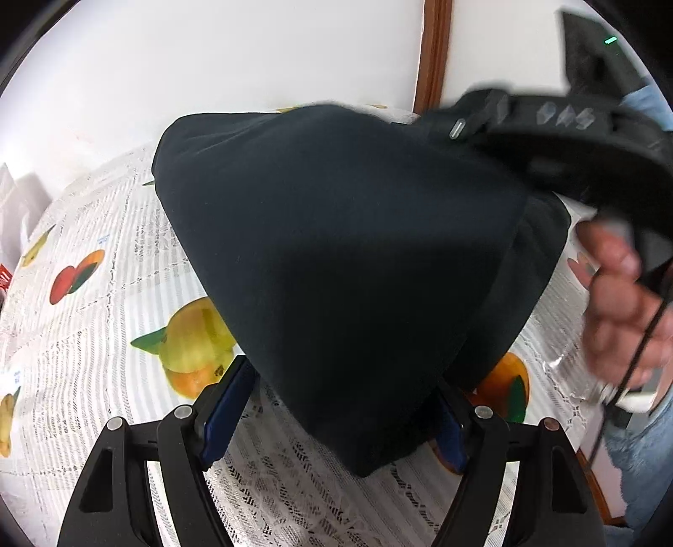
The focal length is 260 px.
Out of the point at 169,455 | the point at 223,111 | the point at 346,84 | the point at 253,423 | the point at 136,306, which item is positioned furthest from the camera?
the point at 346,84

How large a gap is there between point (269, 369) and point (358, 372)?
0.107ft

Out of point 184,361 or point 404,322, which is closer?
point 404,322

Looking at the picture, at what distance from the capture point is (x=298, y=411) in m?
0.086

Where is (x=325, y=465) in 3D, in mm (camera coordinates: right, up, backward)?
(-4, -77, -94)

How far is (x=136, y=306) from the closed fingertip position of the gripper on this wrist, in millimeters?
136

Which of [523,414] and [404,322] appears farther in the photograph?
[523,414]

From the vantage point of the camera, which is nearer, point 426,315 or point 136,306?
point 426,315

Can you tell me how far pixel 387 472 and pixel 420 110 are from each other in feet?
2.654

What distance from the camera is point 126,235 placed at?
7.28 inches

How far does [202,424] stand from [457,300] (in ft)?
0.303

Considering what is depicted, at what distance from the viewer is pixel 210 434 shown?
6.4cm

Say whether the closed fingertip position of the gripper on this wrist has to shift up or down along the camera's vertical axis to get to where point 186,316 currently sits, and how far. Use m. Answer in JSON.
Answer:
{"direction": "up", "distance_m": 0.020}

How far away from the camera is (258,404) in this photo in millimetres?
110

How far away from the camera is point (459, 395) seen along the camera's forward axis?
80 millimetres

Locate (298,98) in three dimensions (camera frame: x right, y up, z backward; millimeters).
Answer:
(-81, 430, -457)

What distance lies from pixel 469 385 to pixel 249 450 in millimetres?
112

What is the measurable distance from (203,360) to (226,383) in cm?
3.9

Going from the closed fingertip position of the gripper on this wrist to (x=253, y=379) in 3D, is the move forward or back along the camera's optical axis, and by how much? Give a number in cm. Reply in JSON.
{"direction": "back", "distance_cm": 2.4}

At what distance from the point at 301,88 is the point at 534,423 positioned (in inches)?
25.82

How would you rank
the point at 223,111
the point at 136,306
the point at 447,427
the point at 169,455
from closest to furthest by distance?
1. the point at 169,455
2. the point at 447,427
3. the point at 136,306
4. the point at 223,111

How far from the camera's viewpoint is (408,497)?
83 millimetres

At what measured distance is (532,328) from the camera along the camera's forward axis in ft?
0.478

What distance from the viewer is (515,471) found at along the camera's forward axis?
3.40 inches

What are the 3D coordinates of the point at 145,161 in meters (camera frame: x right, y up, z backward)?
(-0.306, 0.209, -0.297)

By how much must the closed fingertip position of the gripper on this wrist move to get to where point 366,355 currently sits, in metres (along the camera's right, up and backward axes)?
(0.011, 0.013, 0.047)

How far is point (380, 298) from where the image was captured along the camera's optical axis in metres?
0.083
